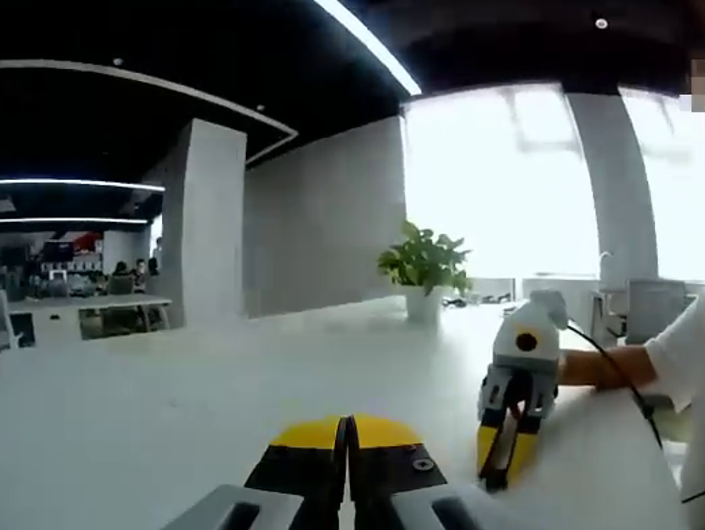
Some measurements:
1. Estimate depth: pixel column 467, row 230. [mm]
about 2293 mm
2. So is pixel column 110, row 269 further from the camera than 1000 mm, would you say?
yep
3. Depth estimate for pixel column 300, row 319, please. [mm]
about 1050 mm
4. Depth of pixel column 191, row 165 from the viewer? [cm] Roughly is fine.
about 236 cm
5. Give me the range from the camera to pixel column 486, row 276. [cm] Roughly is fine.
about 219 cm
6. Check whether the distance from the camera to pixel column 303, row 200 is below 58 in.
nope
